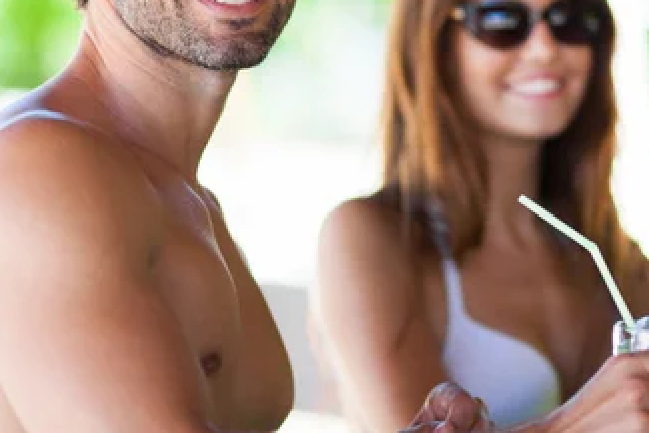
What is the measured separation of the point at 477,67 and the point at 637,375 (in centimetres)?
137

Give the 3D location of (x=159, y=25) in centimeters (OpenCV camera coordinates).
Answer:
(-18, -21, 203)

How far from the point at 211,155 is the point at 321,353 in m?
10.7

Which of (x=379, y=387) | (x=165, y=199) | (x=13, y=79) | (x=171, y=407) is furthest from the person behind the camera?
(x=13, y=79)

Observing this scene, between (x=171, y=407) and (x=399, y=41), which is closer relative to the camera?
(x=171, y=407)

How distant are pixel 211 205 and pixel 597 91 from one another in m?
1.09

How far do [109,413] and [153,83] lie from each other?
58cm

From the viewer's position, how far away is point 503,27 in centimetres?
302

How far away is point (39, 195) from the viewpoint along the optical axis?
1689mm

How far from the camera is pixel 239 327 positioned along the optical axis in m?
2.00

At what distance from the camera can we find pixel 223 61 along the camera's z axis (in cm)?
204

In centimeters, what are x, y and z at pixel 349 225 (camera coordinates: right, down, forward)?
(4, 1, 291)

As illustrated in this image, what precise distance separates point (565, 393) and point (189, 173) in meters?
1.00

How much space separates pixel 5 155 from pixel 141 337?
233mm

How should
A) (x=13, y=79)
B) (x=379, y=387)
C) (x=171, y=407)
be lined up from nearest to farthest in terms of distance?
1. (x=171, y=407)
2. (x=379, y=387)
3. (x=13, y=79)

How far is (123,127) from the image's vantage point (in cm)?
209

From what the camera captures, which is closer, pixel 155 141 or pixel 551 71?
pixel 155 141

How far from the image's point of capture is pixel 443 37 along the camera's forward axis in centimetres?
306

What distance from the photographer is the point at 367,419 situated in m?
2.84

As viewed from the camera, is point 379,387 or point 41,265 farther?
point 379,387

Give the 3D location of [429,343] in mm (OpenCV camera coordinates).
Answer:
(166, 201, 2868)

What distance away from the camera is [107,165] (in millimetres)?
1764

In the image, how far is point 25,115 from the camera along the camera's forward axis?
5.88 ft
